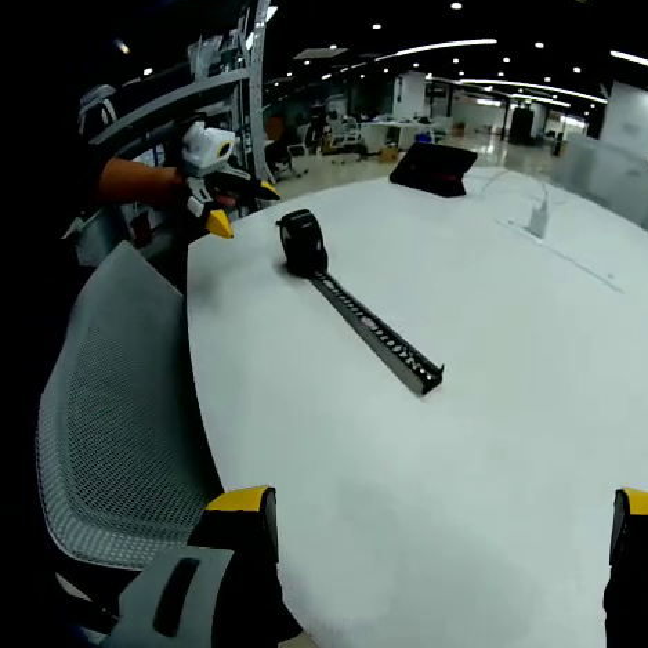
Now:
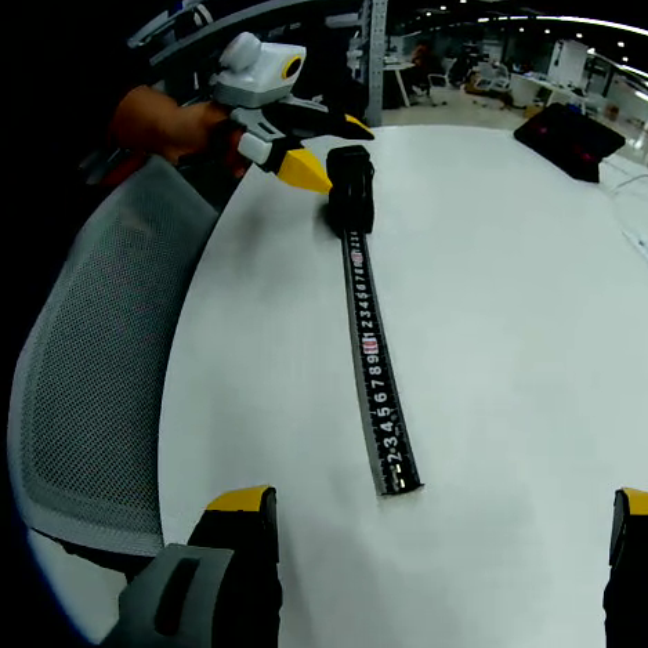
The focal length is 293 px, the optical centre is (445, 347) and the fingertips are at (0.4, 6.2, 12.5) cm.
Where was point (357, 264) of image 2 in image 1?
[334, 290]
